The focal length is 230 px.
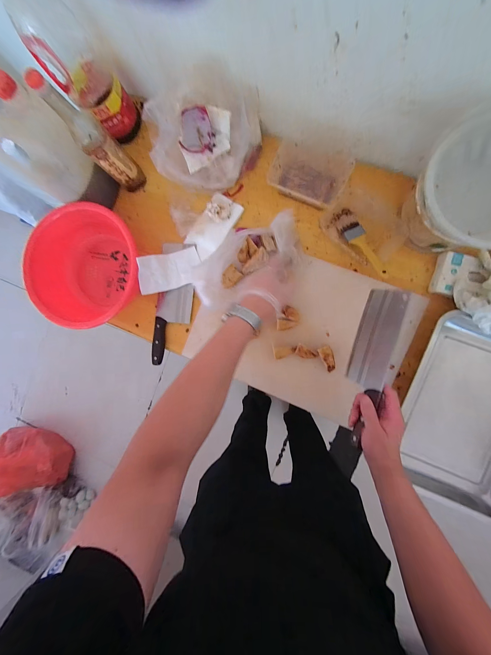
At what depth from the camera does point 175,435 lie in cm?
29.3

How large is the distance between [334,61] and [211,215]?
341 mm

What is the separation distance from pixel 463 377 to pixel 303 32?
73.5cm

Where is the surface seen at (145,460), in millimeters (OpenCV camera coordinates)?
(-112, 149, 262)

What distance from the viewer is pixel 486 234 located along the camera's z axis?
0.383 m

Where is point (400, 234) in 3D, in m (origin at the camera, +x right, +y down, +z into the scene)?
(0.343, -0.206, 0.518)

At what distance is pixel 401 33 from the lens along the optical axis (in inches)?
12.85

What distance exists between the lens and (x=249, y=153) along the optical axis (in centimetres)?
54.3

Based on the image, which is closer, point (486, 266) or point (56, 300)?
point (486, 266)

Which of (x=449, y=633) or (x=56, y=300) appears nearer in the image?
(x=449, y=633)

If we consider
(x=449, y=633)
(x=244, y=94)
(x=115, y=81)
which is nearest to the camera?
(x=449, y=633)

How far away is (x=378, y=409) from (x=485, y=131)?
483 millimetres

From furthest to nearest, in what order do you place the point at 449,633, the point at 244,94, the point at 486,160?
the point at 244,94
the point at 486,160
the point at 449,633

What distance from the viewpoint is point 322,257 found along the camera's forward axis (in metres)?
0.572

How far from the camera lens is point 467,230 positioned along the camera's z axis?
410mm

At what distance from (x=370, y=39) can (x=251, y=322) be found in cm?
45.1

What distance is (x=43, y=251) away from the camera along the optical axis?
1.873 feet

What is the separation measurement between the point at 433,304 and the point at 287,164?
458mm

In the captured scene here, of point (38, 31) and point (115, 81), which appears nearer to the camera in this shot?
point (38, 31)

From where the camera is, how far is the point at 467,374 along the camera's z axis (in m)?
0.543

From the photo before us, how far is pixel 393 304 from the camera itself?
16.84 inches

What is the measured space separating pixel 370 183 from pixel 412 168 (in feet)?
0.269

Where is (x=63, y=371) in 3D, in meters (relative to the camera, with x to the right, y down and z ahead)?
(-1.129, 0.271, 1.453)
